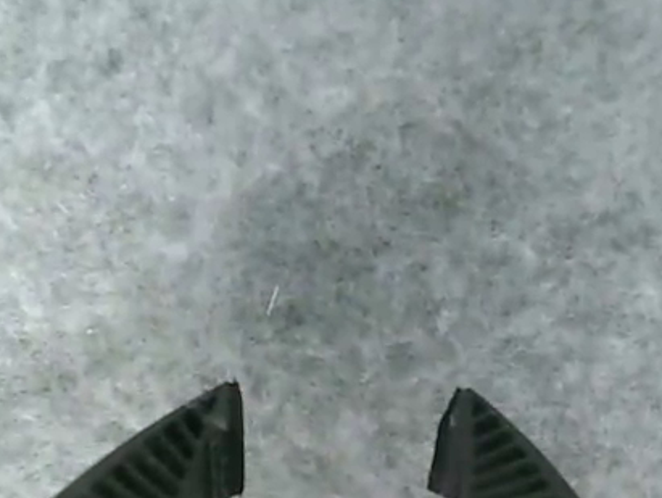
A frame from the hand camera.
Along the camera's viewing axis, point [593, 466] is 14.7 centimetres out.
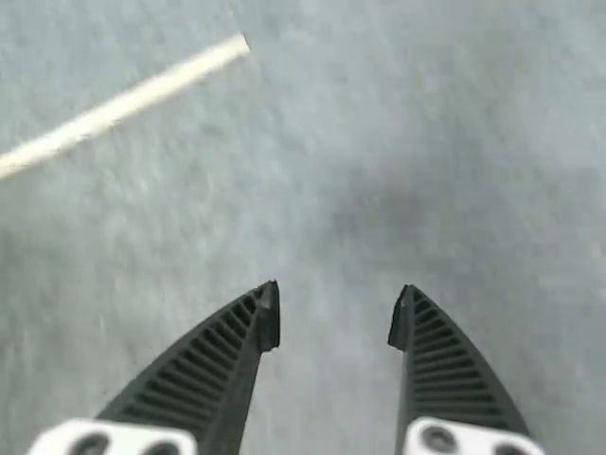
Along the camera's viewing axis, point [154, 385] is 8.7 centimetres out.
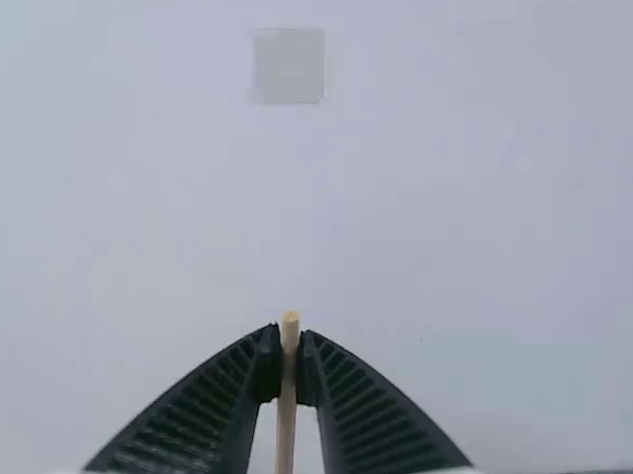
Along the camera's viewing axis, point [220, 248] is 40.0 centimetres out.
